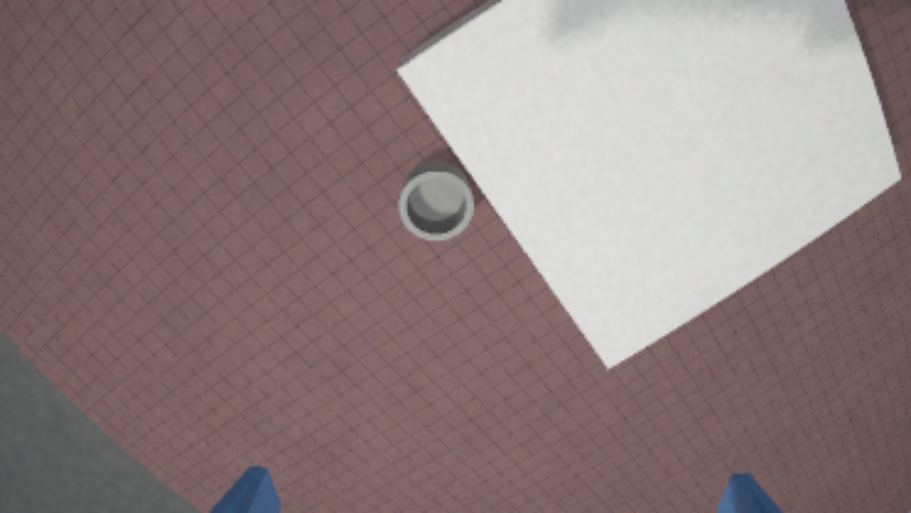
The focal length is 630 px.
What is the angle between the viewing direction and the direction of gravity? approx. 26°
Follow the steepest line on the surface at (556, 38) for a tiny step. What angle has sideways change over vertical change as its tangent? approx. 90°
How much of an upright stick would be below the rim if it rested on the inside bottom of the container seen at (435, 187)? approx. 18 millimeters
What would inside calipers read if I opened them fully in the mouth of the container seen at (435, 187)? approx. 32 millimeters
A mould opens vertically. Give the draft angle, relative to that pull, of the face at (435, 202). approx. 90°
